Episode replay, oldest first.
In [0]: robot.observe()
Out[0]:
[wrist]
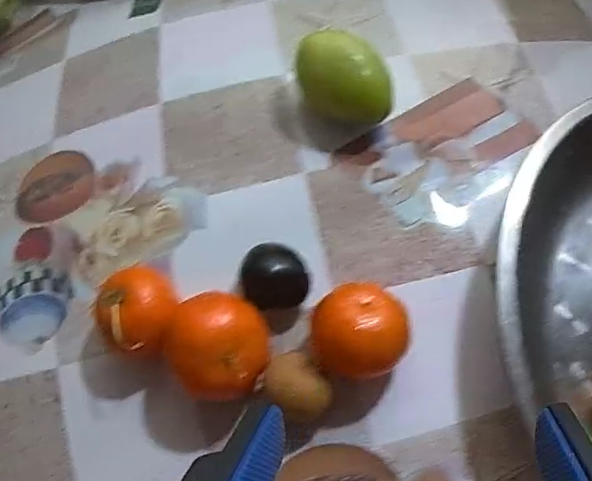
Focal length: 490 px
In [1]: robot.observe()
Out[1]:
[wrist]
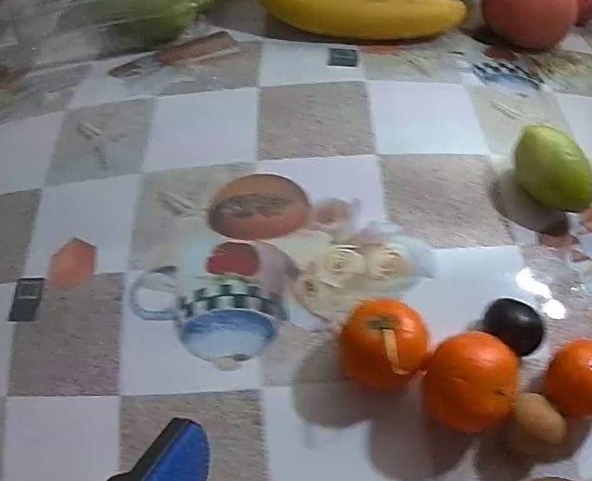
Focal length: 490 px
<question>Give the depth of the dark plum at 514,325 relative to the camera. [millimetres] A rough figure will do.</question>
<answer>186 mm</answer>
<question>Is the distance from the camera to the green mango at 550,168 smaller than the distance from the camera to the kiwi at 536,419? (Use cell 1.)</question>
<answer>nope</answer>
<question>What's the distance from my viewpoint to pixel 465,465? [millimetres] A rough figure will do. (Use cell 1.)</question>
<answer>177 mm</answer>
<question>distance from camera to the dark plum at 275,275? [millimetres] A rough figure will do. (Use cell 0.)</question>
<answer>183 mm</answer>
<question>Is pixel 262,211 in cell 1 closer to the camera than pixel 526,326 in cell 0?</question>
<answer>nope</answer>
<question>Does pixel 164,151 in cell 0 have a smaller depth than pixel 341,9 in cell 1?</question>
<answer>yep</answer>
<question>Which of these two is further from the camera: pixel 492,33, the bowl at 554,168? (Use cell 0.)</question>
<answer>pixel 492,33</answer>
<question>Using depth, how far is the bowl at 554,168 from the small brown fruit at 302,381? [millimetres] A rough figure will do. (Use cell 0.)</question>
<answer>136 mm</answer>
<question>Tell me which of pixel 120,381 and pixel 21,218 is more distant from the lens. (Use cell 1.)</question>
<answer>pixel 21,218</answer>
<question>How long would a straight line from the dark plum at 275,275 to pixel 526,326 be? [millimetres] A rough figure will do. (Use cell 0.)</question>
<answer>97 mm</answer>
